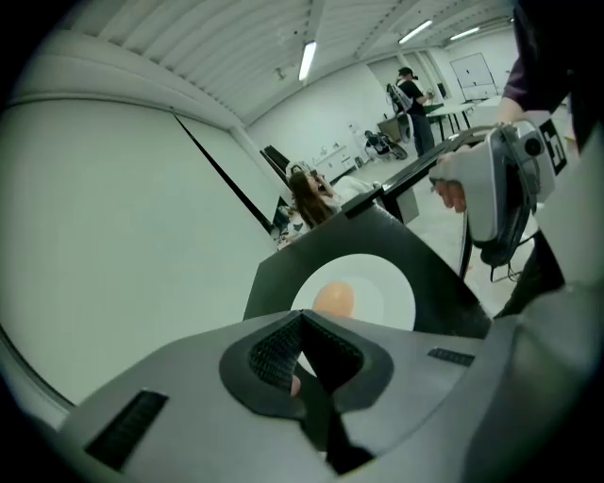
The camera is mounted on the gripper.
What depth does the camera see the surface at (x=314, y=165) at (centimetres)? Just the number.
386.6
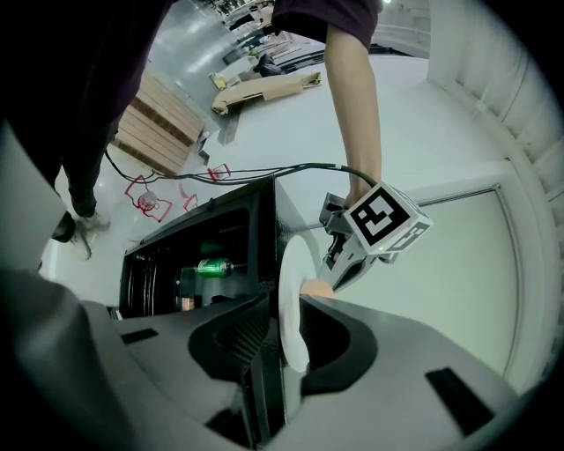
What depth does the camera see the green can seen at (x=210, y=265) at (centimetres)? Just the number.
36.2
